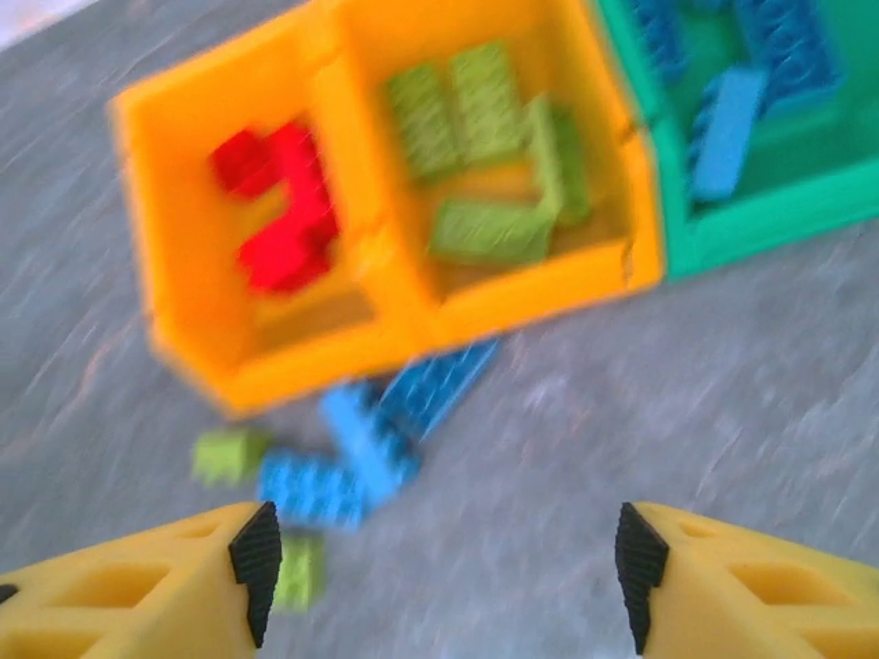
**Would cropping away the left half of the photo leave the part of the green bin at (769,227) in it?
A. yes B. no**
A.

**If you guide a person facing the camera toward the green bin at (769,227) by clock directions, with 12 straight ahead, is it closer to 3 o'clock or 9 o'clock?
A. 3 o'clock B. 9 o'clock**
B.

